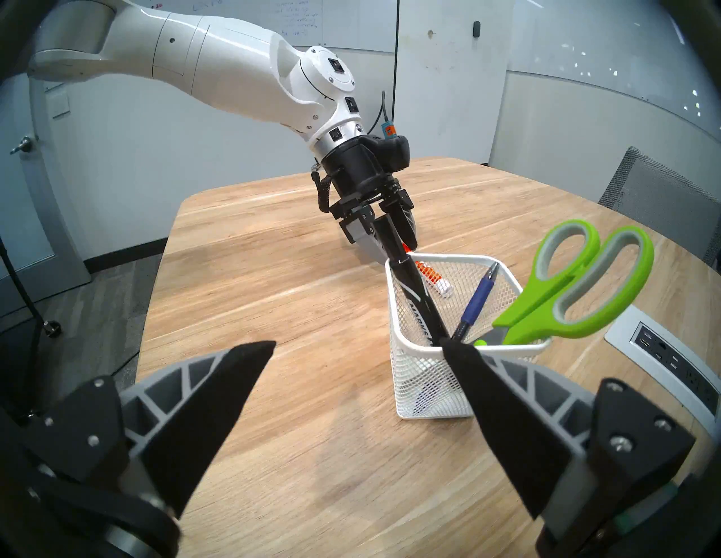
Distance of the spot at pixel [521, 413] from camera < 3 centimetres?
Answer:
no
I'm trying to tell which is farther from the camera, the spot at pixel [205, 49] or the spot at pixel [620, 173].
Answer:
the spot at pixel [620, 173]
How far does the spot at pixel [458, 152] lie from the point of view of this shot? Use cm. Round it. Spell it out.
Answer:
two hundred thirty-eight centimetres
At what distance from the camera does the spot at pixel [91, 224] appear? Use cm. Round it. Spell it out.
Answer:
one hundred forty-eight centimetres
